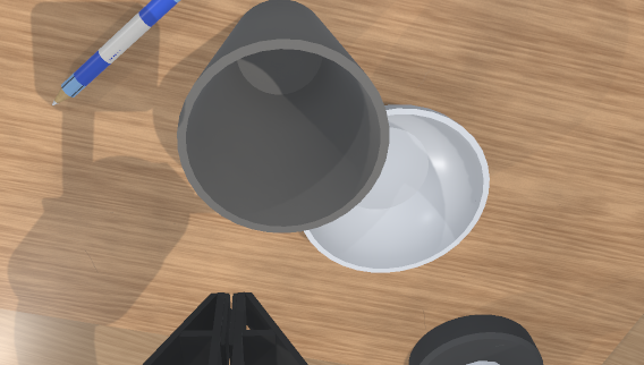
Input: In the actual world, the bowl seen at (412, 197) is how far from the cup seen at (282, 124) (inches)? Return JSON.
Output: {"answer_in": 4.0}
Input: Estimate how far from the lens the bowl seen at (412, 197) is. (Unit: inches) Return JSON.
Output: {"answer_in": 12.8}
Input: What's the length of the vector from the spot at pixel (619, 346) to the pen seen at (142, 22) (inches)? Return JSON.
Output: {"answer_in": 15.4}
